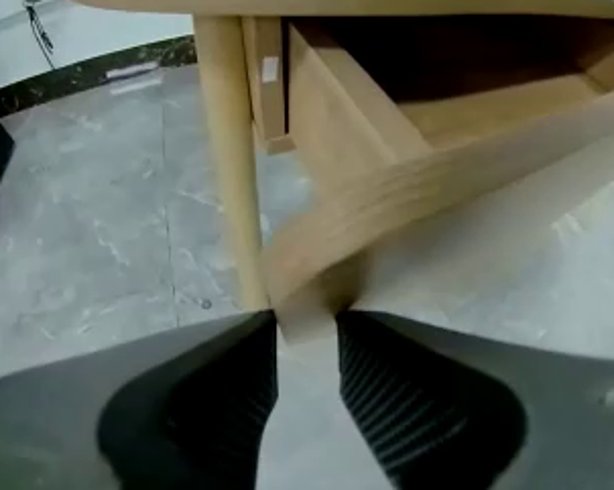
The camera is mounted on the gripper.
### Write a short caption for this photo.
Gripper at an open wooden drawer

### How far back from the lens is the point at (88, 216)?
20.7 inches.

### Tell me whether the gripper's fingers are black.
Yes, they're black.

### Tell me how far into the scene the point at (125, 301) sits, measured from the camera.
18.3 inches.

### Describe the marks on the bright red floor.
The floor is grey rather than red, with pale, marble-like streaks.

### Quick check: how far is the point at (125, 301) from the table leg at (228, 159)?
14.4 inches.

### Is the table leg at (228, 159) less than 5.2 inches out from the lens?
Nope.

